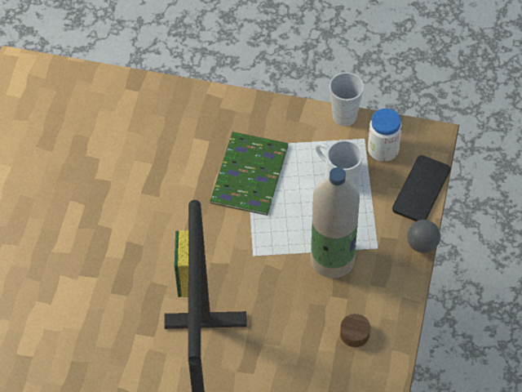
**Distance of the point at 336,109 from the lens? (in m) No need to be exact. Reply in plain English.**
Depth: 3.1 metres.

**Could you estimate how far the cup @ 346,97 is from the camera? (in m) No need to be exact. Reply in plain English.**
It's roughly 3.2 metres from the lens.

**Compared to the jar @ 384,135, how much farther from the lens is the point at 422,101? (in m) No need to be exact. Reply in plain English.**
Approximately 1.3 metres.

**How much distance lies between the ball @ 423,236 and the jar @ 384,135, point to point? (in m) No need to be exact. Reply in plain English.**
My estimate is 0.2 metres.

**From this vantage point, how far off is the ball @ 423,236? (in m) No need to be exact. Reply in plain English.**
Approximately 2.9 metres.

**Camera-to-phone @ 421,189 range? (in m) No need to be exact. Reply in plain English.**
About 3.1 metres from the camera.

**Can you tell how much farther the camera is from the point at 449,247 than from the point at 267,203? (in m) No need to be exact. Reply in plain English.**
The gap is 1.0 metres.

**Give me the range from the camera to the point at 347,74. (in m) No need to be exact. Reply in plain English.**
3.1 metres or so.

